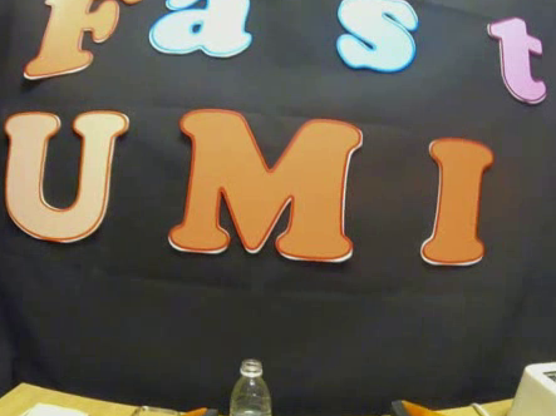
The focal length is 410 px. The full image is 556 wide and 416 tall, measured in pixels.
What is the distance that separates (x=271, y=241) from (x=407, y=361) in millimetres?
433

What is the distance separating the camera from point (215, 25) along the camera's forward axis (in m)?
0.80

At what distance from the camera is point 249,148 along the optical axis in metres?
0.79

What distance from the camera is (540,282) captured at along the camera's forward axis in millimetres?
815

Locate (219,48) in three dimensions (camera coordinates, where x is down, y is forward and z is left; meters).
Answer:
(-0.394, 0.803, 0.132)

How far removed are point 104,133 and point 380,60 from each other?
62.1 cm

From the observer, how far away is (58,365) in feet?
2.57

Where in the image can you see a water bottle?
(250, 414)

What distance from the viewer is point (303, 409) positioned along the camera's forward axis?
0.80 m

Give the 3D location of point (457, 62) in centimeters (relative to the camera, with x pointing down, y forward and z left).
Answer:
(-39.0, 81.2, -41.3)

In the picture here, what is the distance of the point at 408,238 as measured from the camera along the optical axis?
802 millimetres

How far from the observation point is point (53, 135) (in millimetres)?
775

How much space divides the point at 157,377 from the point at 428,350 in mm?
610

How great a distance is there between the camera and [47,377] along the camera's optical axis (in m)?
0.78

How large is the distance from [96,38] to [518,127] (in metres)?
1.02
